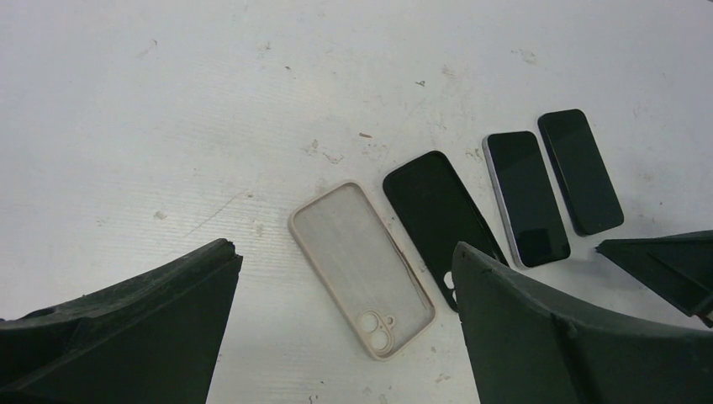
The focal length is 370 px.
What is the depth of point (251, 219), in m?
0.31
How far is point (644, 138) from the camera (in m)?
0.47
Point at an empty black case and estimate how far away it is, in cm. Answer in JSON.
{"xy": [438, 211], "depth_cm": 35.4}
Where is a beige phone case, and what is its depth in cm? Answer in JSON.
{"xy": [361, 268], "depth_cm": 32.4}
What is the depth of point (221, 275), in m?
0.13
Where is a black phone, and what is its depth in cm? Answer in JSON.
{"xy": [581, 171], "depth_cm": 41.4}
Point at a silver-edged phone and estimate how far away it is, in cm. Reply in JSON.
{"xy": [525, 196], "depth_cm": 38.3}
